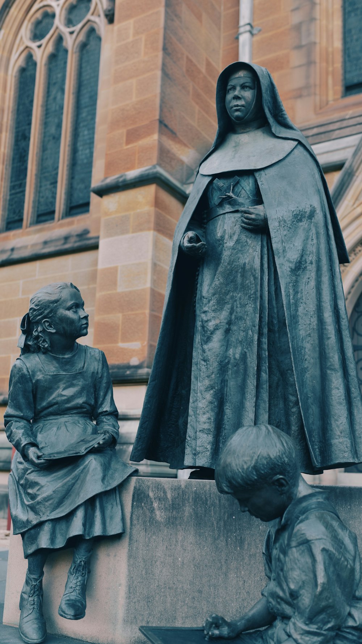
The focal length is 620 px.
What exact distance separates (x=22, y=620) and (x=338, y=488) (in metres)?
1.28

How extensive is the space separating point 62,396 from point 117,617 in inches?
35.7

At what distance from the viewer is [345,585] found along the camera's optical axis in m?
1.38

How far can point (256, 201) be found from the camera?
8.58ft

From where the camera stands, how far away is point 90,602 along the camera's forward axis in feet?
7.59

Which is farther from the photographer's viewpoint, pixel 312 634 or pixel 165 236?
pixel 165 236

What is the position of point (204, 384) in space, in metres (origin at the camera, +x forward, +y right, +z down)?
(2.52, 0.10, 0.26)

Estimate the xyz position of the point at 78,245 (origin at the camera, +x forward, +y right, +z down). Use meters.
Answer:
(8.52, -1.42, -1.06)

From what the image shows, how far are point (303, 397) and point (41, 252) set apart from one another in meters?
7.14

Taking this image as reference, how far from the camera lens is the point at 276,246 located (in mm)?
2475

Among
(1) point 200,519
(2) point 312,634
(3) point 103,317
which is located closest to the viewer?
(2) point 312,634

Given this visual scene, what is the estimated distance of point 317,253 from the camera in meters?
2.49

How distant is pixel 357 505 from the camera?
7.43 ft

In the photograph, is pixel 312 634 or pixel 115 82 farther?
pixel 115 82

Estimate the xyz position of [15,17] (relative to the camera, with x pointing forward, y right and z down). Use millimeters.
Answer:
(10734, -2895, -5308)

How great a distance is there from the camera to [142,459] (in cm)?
261

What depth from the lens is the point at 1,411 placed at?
8.96 m

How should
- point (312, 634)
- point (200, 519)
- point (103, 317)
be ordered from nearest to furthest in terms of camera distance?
point (312, 634), point (200, 519), point (103, 317)

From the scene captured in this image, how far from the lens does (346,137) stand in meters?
7.16

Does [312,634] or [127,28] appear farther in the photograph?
[127,28]

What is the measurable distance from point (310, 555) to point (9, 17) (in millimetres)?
11560

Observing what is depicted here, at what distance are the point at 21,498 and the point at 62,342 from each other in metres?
0.67

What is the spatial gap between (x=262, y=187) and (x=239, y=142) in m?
0.32
